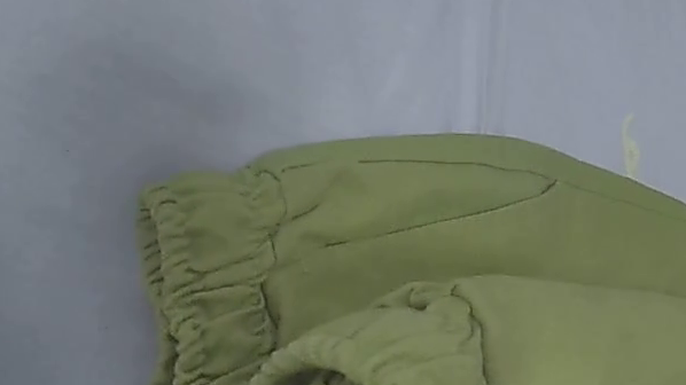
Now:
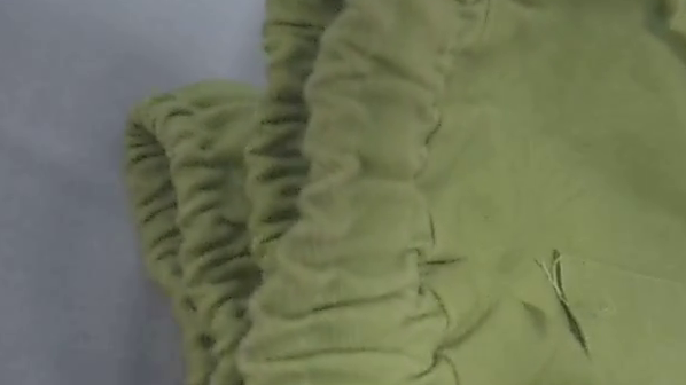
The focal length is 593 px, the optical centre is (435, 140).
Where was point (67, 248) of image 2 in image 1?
[102, 277]
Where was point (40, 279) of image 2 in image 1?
[86, 296]
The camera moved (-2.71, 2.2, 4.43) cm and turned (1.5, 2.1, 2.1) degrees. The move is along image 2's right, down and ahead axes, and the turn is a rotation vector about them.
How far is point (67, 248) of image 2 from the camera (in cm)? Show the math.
Same point in image 1: (102, 277)
Lens distortion: too large to triangulate
Depth by eye ≈ 7.4 cm
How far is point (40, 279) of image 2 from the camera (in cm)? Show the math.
Same point in image 1: (86, 296)
Lens distortion: too large to triangulate
Depth by eye ≈ 7.1 cm
